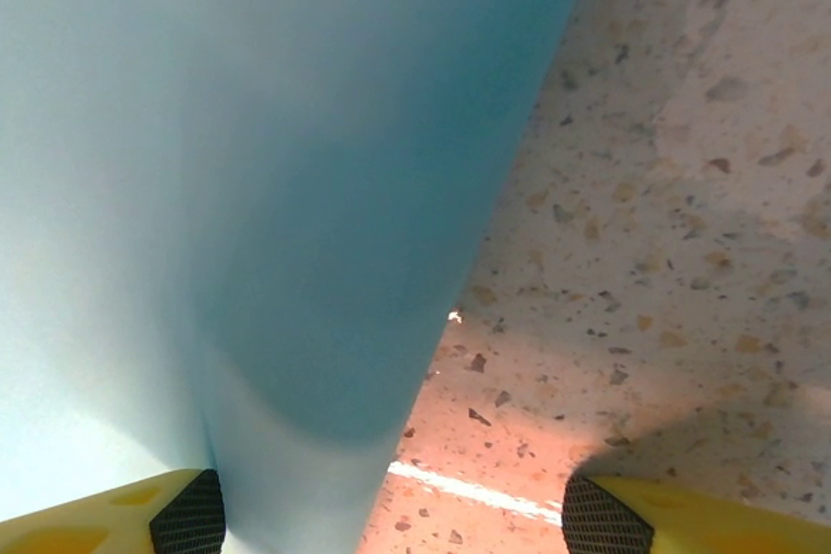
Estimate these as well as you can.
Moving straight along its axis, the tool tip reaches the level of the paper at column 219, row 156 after 6 millimetres.
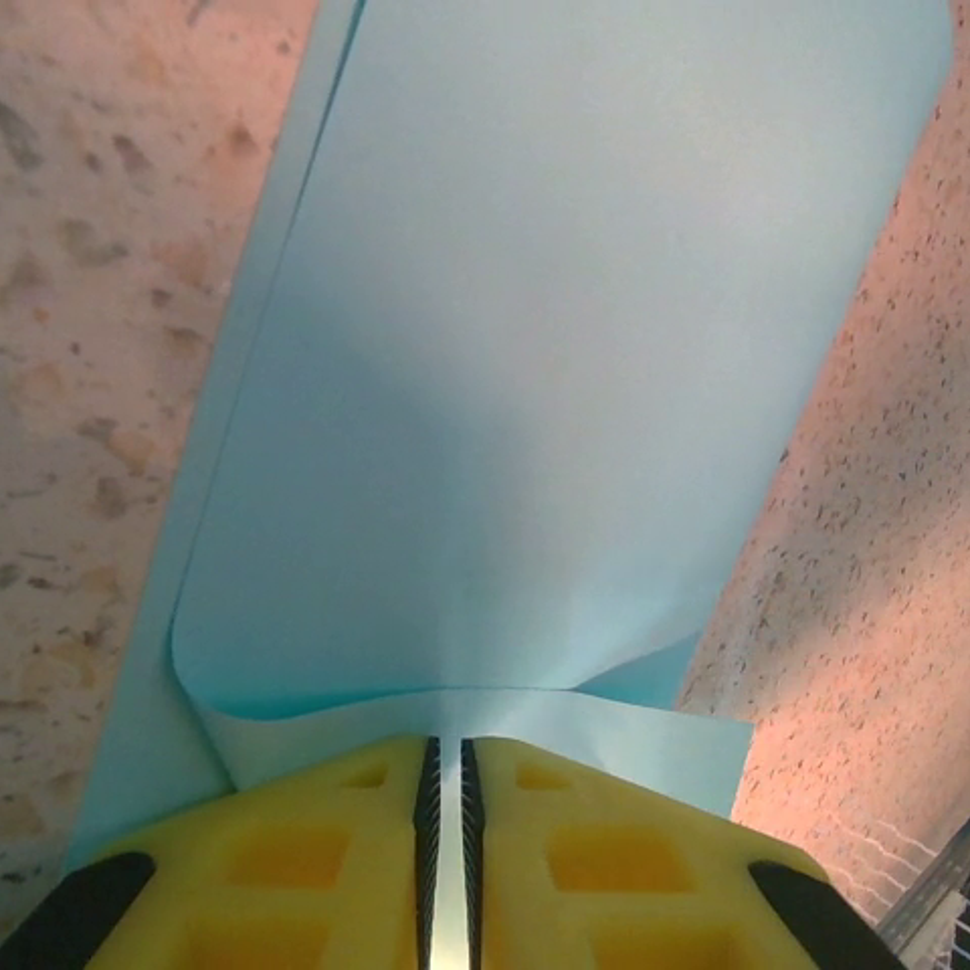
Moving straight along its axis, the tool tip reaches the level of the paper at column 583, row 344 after 21 millimetres.
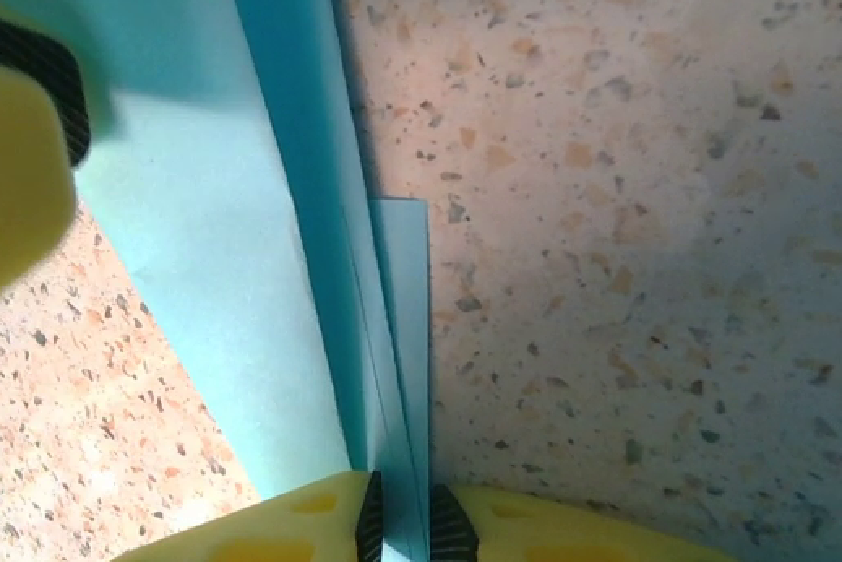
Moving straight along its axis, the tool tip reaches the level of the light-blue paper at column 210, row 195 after 17 millimetres.
